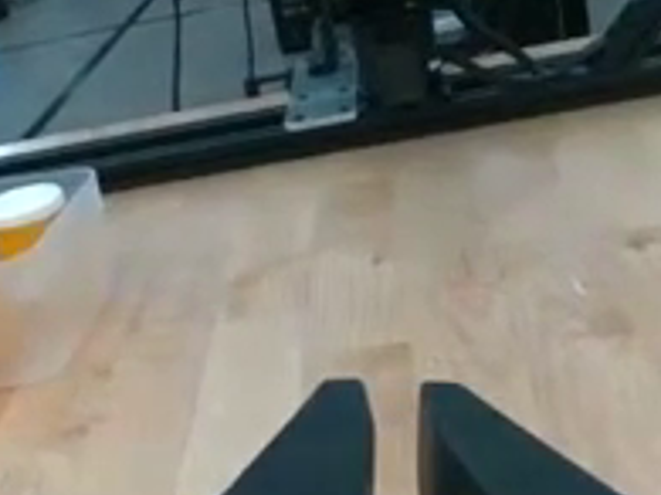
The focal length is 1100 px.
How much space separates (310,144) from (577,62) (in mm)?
186

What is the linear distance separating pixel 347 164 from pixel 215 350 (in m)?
0.24

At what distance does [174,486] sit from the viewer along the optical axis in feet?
1.37

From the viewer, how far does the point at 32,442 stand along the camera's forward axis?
18.40 inches

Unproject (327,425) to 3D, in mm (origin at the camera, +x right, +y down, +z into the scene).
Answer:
(0, 15, 95)

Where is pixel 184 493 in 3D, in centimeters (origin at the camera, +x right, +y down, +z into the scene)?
(-5.5, 9.2, 41.1)

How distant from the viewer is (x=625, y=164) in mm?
629

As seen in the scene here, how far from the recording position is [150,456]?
44.1 centimetres

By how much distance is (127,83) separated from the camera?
3.76m

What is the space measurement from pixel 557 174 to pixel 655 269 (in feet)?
0.45

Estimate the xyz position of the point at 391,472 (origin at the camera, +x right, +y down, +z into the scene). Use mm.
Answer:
(22, 82, 401)

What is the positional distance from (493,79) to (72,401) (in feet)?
1.28

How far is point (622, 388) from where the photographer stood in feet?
1.39

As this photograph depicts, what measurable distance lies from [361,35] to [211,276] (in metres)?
0.23

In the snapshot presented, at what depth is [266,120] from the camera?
793 millimetres

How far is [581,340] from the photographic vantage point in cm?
46.0

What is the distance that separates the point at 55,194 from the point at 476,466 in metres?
0.50

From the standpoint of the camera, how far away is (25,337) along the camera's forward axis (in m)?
0.51
